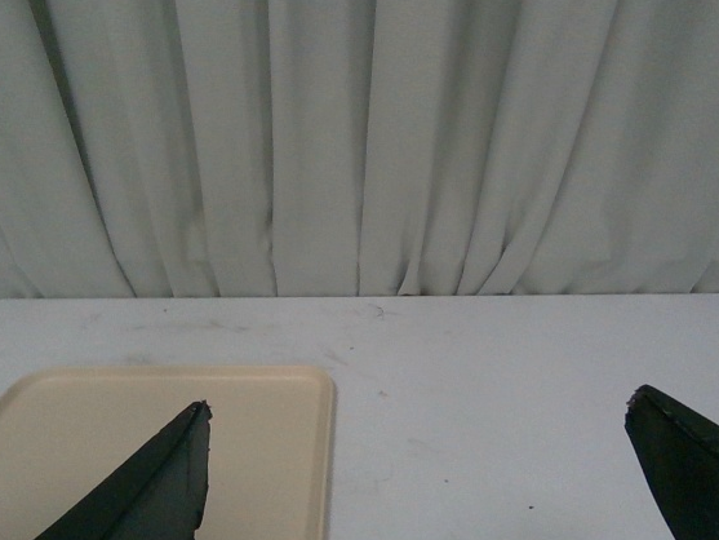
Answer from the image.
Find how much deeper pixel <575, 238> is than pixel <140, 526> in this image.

Approx. 20.1 in.

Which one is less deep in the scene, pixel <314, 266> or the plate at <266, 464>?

The plate at <266, 464>.

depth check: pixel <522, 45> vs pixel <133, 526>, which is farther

Pixel <522, 45>.

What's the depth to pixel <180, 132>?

Approx. 20.3 in.

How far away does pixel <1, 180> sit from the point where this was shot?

Approx. 20.7 in.

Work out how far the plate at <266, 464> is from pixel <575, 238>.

Approx. 16.1 in.

